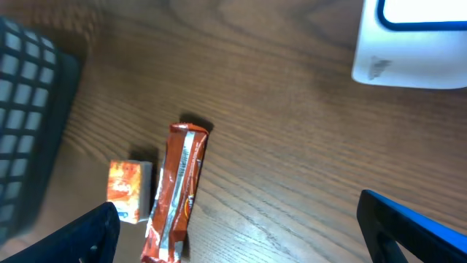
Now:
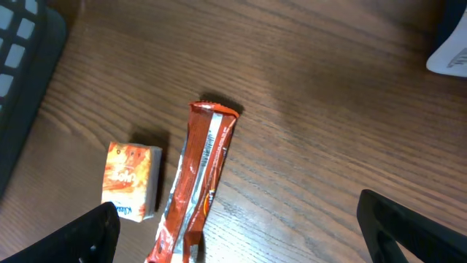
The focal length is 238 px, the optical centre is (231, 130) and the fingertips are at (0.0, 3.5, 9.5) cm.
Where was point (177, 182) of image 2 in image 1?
[160, 190]
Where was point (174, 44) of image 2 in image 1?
[159, 75]
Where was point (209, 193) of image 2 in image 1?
[188, 198]
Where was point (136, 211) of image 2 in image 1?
[132, 215]
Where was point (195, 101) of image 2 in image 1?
[173, 123]
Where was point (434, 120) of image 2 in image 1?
[367, 125]
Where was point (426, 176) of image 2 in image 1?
[363, 175]
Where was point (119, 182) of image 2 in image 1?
[118, 192]
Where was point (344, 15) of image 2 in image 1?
[290, 39]
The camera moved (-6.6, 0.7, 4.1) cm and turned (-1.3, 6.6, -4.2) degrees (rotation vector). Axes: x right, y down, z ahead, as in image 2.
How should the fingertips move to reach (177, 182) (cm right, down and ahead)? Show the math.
In image 1: (160, 190)
Lens distortion: small
Corrected for the turn = (160, 190) rotated by (1.3, -6.6, 4.2) degrees = (125, 180)
Parallax in x = 125 − 177 = -52 px
Pixels from centre = 125 − 231 = -106 px
Depth = (focal length × move right − pixels from centre × move ahead) / parallax = (238 × (-6.6) − (-106) × 4.1) / (-52) = (-1570.8 − (-434.6)) / (-52) = -1136.2 / (-52) = 21.9 cm
Right of the camera = (x − centre x) × depth / focal length = (177 − 231) × 21.9 / 238 = -5.0 cm
Down from the camera = (y − centre y) × depth / focal length = (182 − 130) × 21.9 / 238 = 4.8 cm
Offset = (right, down, depth) − fingertips = (-5.0, 4.8, 21.9) − (0.0, 3.5, 9.5) = (-5.0, 1.3, 12.4) cm
Between the fingers? no
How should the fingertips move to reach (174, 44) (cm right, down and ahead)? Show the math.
In image 1: (159, 75)
Lens distortion: small
Corrected for the turn = (159, 75) rotated by (1.3, -6.6, 4.2) degrees = (132, 60)
Parallax in x = 132 − 174 = -42 px
Pixels from centre = 132 − 231 = -99 px
Depth = (focal length × move right − pixels from centre × move ahead) / parallax = (238 × (-6.6) − (-99) × 4.1) / (-42) = (-1570.8 − (-405.9)) / (-42) = -1164.9 / (-42) = 27.7 cm
Right of the camera = (x − centre x) × depth / focal length = (174 − 231) × 27.7 / 238 = -6.6 cm
Down from the camera = (y − centre y) × depth / focal length = (44 − 130) × 27.7 / 238 = -10.0 cm
Offset = (right, down, depth) − fingertips = (-6.6, -10.0, 27.7) − (0.0, 3.5, 9.5) = (-6.6, -13.5, 18.2) cm
Between the fingers? no
